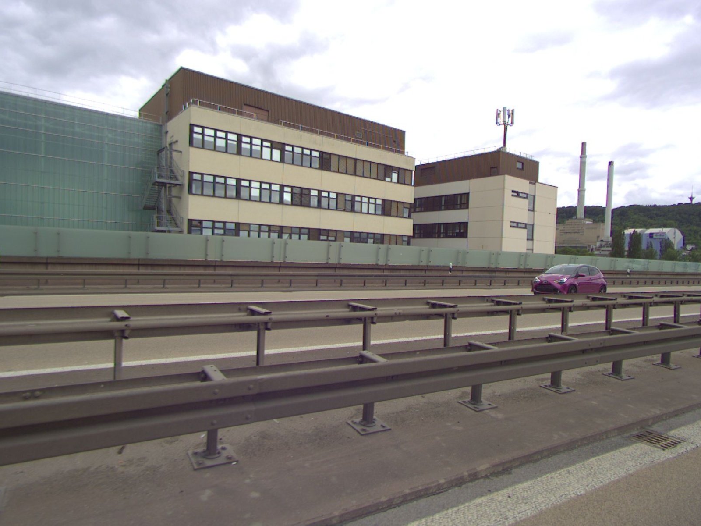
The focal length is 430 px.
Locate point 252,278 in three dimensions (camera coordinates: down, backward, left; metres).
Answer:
(0.67, -19.16, 4.42)

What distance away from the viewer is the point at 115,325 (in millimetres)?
3608

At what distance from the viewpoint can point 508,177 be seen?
59474 millimetres

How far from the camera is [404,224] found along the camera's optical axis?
2287 inches

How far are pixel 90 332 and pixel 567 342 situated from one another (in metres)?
4.68

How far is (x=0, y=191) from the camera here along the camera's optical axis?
3667cm

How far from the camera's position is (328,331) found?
24.3 feet

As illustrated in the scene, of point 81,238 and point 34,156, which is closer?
point 81,238

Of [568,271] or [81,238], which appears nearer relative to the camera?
[81,238]

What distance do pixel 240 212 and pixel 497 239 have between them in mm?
34862

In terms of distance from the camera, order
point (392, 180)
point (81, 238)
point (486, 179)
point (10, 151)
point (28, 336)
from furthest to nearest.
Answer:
point (486, 179) → point (392, 180) → point (10, 151) → point (81, 238) → point (28, 336)

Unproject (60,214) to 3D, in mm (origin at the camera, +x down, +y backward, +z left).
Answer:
(-4435, -39564, 27394)

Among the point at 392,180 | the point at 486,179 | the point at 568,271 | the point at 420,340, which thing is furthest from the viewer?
the point at 486,179

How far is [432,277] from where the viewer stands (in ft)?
82.8

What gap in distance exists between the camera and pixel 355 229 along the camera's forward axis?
2066 inches

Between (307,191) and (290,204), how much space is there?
265 centimetres

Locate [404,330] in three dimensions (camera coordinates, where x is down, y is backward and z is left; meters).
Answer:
(1.16, -7.76, -0.95)

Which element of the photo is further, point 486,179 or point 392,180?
point 486,179

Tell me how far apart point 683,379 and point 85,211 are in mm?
46740

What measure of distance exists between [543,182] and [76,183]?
60801mm

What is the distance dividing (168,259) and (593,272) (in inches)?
701

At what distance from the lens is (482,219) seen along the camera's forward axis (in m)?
60.9

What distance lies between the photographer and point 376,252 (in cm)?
2290
